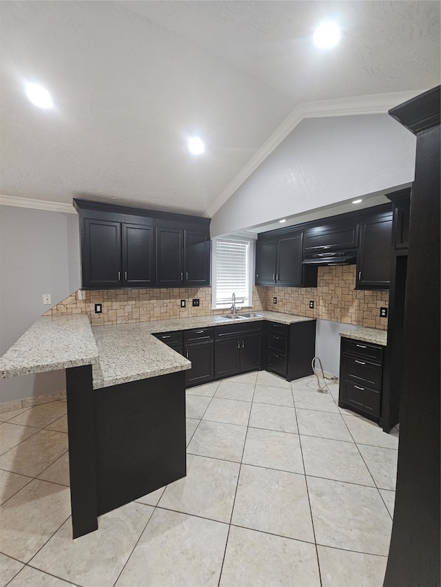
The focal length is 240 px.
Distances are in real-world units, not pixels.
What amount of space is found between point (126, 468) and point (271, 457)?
1.16 meters

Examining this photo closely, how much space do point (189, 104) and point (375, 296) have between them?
2.93 metres

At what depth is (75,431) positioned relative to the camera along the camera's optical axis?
1364 mm

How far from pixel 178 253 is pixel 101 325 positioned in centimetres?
138

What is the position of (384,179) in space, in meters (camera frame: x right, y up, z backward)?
(1.04, 0.73, -1.52)

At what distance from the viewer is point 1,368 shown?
3.61 ft

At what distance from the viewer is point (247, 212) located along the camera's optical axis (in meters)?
2.73

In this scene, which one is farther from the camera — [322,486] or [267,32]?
[322,486]

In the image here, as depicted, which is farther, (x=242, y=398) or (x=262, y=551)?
(x=242, y=398)

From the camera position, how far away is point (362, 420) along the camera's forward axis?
8.48 ft

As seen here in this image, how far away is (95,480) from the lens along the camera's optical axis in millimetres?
1448

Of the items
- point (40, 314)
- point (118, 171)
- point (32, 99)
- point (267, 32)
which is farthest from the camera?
point (40, 314)

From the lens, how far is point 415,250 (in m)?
0.87

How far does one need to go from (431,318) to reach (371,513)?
1541 millimetres

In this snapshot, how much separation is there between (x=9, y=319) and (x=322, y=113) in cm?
367

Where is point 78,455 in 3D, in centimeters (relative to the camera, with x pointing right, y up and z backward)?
(-82, -94, -138)

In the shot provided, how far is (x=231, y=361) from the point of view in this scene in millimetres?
3605

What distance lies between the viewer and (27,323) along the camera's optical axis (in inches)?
110

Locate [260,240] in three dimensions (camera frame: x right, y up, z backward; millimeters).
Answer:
(733, 965, -4352)

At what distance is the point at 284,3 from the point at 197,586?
2.73 metres

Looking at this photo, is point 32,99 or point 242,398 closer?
point 32,99

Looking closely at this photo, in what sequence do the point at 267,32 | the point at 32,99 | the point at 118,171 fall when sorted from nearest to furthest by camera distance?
the point at 267,32, the point at 32,99, the point at 118,171

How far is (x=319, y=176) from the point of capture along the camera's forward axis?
1.90 meters
